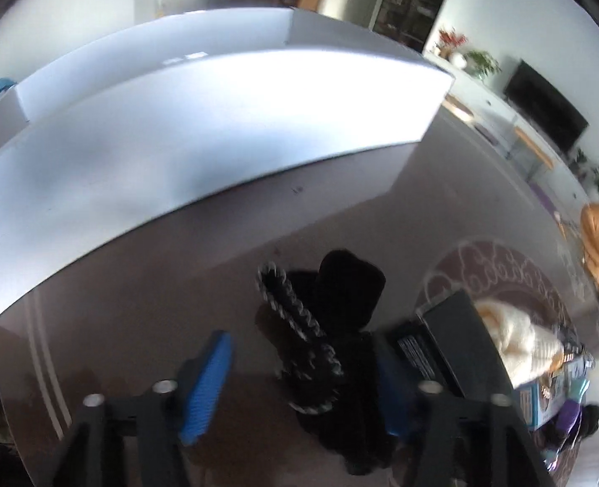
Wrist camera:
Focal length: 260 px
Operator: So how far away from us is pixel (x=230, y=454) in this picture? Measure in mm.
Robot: 94
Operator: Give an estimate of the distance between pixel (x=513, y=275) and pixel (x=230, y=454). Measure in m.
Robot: 0.28
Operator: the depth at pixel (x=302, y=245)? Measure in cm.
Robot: 17
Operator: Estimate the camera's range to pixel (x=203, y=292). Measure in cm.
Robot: 14
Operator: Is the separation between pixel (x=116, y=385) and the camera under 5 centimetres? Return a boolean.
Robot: False
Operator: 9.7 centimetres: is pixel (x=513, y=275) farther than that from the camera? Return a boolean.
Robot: True
